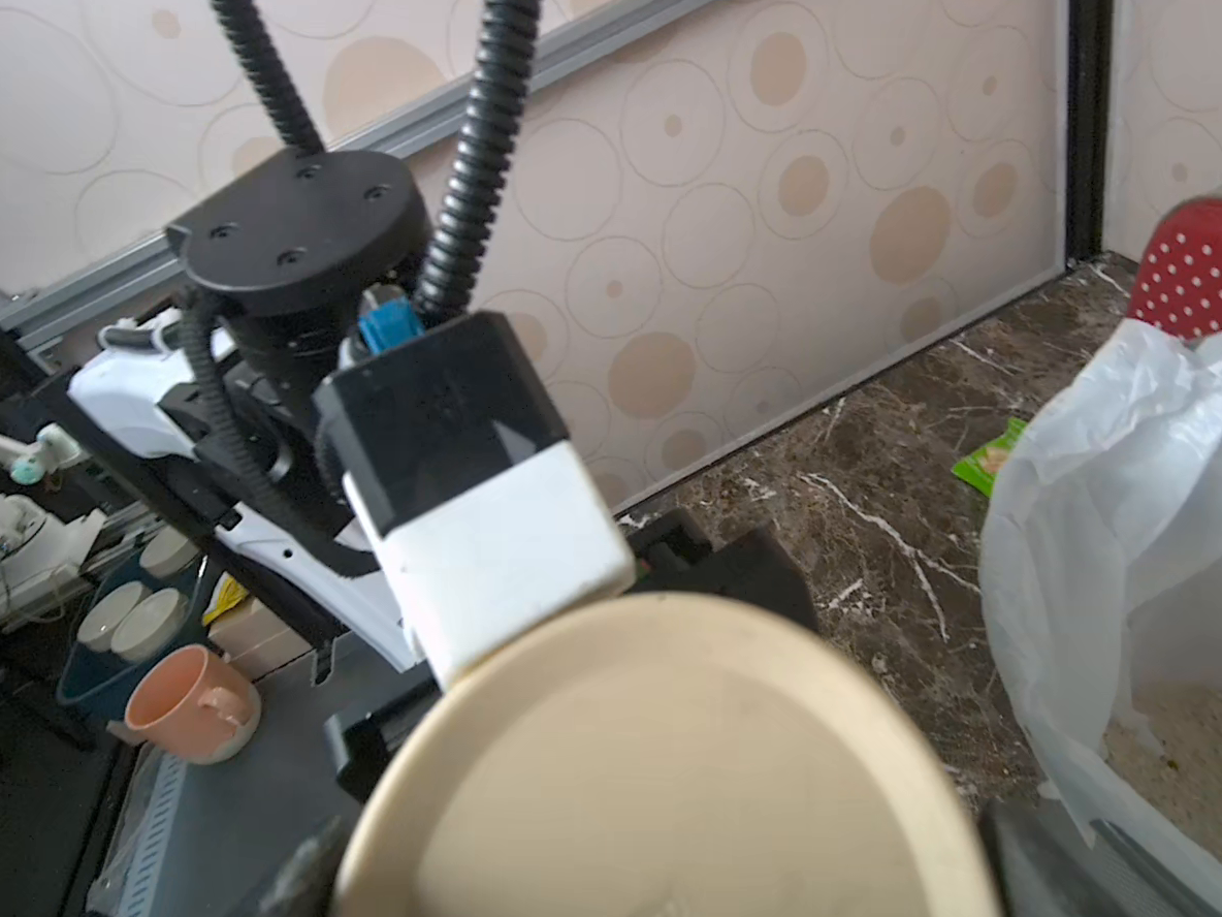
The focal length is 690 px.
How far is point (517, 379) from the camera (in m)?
0.106
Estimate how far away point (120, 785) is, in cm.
77.3
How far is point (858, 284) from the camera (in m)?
0.815
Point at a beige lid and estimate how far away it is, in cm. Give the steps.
Pixel: (586, 797)
Edges: (354, 836), (975, 836)
Size in pixels = 975 - 354 = 621 px
Physical size ~ 7.5 cm
Depth = focal length * physical size / size in pixels = 690 * 7.5 / 621 = 8.3 cm
